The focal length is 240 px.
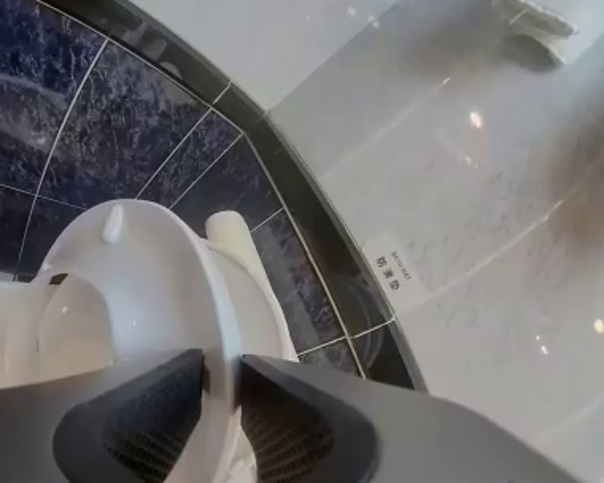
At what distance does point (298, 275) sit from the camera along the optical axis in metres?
0.38

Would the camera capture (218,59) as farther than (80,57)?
Yes

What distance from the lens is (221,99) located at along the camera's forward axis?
0.41 m

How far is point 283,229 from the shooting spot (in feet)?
1.36

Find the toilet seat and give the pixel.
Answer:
[172,280]

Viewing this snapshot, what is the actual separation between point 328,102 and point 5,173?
68.4cm

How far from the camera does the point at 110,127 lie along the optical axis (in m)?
0.33

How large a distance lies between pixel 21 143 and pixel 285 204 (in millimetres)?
530

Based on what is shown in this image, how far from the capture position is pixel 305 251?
1.266 ft

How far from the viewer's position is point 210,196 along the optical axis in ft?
1.71

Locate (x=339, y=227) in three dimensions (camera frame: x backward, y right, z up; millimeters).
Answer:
(-368, 55, 20)

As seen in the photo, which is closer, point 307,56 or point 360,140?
point 360,140

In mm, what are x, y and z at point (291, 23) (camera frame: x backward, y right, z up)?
(-348, 10, 386)

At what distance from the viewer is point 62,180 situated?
341 mm

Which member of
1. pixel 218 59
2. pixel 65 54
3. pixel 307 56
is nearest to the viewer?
pixel 65 54

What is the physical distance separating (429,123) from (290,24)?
0.948 ft

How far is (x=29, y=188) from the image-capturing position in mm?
298

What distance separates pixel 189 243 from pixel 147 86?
387 mm
